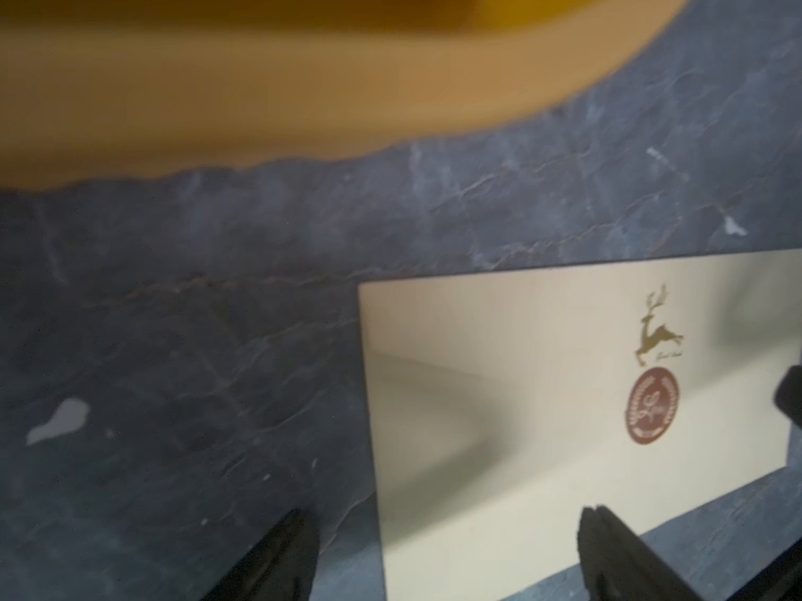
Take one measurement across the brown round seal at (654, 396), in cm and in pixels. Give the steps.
True size ≈ 3.0 cm
Endpoints: (639, 443), (664, 368)
Size in the image = √((664 − 639)² + (443 − 368)²) = 79 px
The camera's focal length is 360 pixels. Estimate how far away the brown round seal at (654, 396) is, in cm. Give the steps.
Depth = focal length × true size ÷ size in the image = 360 × 3.0 ÷ 79 = 13.7 cm
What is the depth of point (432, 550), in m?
0.114
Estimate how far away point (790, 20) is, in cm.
14.0
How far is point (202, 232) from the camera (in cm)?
7.7
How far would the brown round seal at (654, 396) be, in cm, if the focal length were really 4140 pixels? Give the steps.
Depth = focal length × true size ÷ size in the image = 4140 × 3.0 ÷ 79 = 157.2 cm
